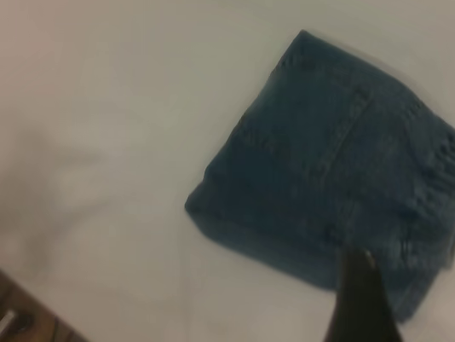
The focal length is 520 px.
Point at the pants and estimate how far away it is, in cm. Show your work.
Location: (331, 181)
Endpoints: (293, 275), (404, 85)
Size in pixels = sqrt((404 - 293)**2 + (275 - 85)**2) = 220 px
Actual size ~ 24.6 cm
Distance = focal length * actual size / size in pixels = 520 * 24.6 / 220 = 58.1 cm
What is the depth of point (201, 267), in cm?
55.5
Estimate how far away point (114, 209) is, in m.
0.582
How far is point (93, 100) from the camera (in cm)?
62.4
